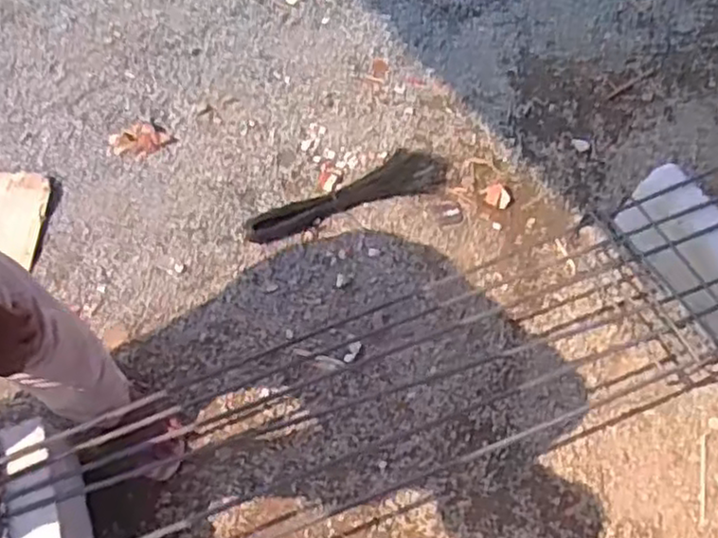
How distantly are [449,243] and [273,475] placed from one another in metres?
0.623

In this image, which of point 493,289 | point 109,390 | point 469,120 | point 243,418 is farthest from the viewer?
point 469,120

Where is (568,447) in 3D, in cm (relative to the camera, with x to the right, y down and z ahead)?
(40.6, 34.6, 139.0)

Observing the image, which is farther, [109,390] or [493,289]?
[493,289]

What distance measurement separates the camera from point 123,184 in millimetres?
1659

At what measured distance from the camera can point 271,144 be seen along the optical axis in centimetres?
171.8

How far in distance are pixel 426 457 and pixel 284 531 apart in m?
0.298

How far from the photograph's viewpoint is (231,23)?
6.263 ft

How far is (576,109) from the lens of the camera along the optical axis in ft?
5.828

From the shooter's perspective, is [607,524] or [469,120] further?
[469,120]

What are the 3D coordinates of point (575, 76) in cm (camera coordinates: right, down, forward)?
(55.0, -49.0, 182.4)

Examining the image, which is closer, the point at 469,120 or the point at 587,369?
the point at 587,369

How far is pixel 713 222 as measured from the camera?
1388mm

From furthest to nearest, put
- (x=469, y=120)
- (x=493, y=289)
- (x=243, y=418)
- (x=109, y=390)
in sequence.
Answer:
(x=469, y=120) > (x=493, y=289) > (x=243, y=418) > (x=109, y=390)

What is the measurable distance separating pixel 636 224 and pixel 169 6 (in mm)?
1336

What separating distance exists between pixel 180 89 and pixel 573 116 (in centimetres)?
98.0

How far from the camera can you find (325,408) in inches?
55.21

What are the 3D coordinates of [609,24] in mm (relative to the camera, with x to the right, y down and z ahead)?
(668, -653, 1912)

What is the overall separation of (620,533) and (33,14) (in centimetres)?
189.4

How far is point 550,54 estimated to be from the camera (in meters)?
1.857

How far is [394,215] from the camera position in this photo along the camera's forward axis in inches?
63.70

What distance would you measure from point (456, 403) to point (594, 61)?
997mm

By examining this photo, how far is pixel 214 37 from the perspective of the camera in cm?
188.2
